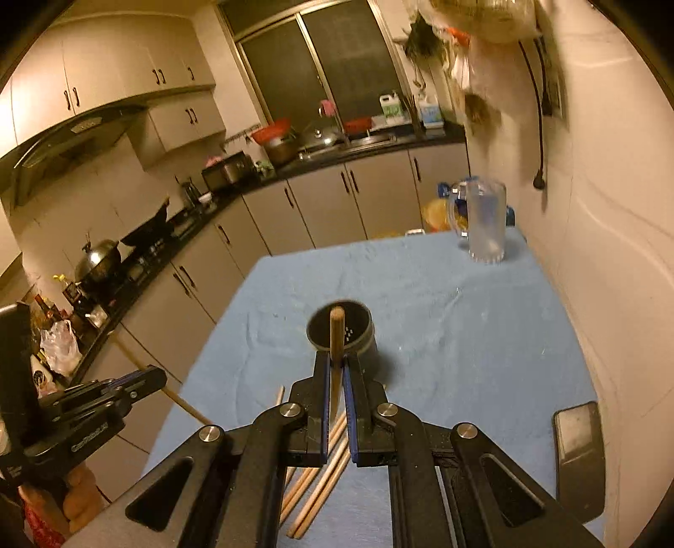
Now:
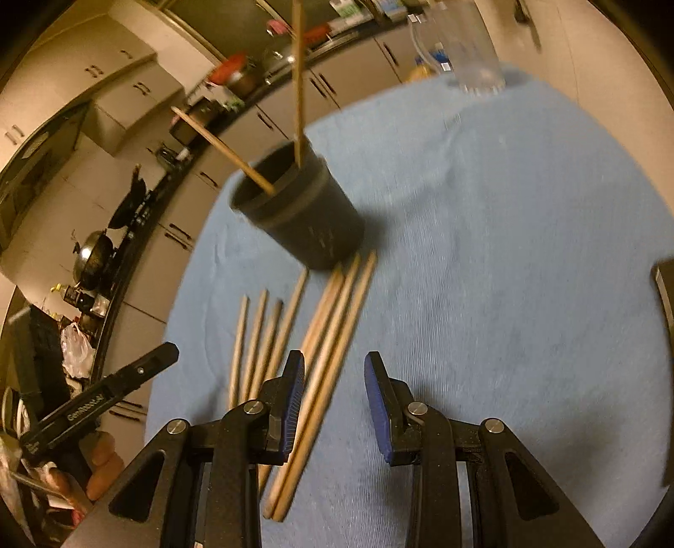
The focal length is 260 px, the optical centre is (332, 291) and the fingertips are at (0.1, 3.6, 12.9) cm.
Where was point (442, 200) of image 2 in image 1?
[433, 359]
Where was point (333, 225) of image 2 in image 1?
[367, 363]
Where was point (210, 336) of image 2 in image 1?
[242, 406]
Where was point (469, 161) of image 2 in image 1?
[458, 331]
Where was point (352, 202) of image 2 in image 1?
[376, 342]
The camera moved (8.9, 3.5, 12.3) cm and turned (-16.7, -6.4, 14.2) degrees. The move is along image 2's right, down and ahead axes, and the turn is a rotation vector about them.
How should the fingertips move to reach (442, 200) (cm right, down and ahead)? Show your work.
In image 1: (433, 359)
Lens distortion: too large to triangulate
Estimated depth: about 20.4 cm
Right of the camera: about 9.8 cm
Down from the camera: about -8.0 cm
From the fingertips = (right, down, depth) - fingertips = (9.8, -8.0, 20.4) - (0.1, 3.6, 12.9) = (9.7, -11.6, 7.5) cm
Between the fingers? no
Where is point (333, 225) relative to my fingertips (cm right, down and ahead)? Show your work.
In image 1: (367, 363)
Lens distortion: small
Without the rotation = (367, 363) rotated by (16.7, 6.4, -14.2) degrees = (403, 273)
Shift in x = 403 - 333 = 70 px
Pixels from centre = 403 - 332 = 71 px
Depth = (focal length * move right - pixels from centre * move ahead) / shift = (260 * 8.9 - 71 * 12.3) / 70 = (2314 - 873.3) / 70 = 1440.7 / 70 = 20.6 cm
Right of the camera = (x - centre x) * depth / focal length = (333 - 332) * 20.6 / 260 = 0.1 cm
Down from the camera = (y - centre y) * depth / focal length = (225 - 291) * 20.6 / 260 = -5.2 cm
From the fingertips = (right, down, depth) - fingertips = (0.1, -5.2, 20.6) - (0.1, 3.6, 12.9) = (0.0, -8.8, 7.7) cm
Between the fingers? no
